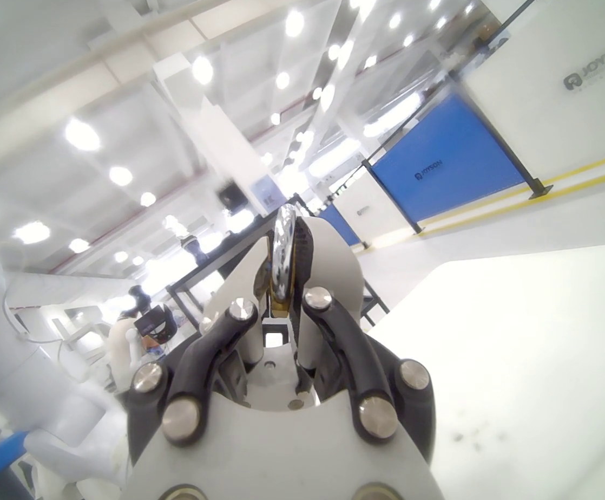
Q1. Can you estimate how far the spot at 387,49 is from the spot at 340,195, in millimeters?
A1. roughly 2647 mm

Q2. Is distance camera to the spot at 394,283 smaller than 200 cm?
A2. No

